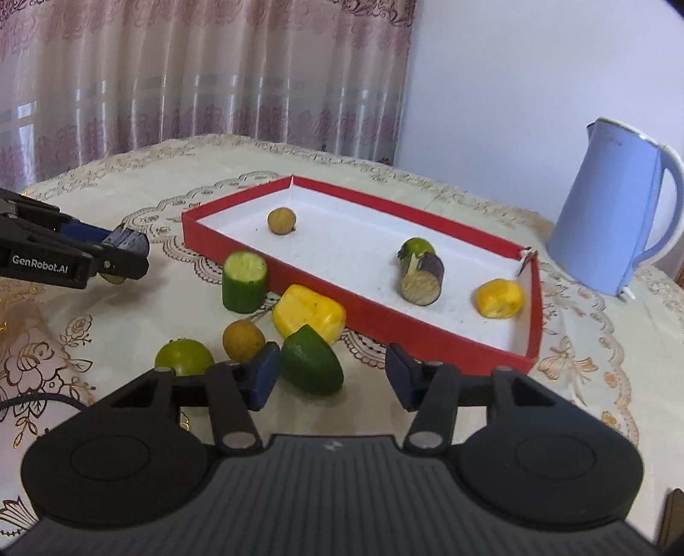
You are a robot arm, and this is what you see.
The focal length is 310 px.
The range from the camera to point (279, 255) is 29.7 cm.
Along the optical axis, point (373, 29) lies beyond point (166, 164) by 46.7 cm.
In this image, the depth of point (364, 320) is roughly 20.9 cm.
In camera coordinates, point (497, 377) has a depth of 7.7 cm.
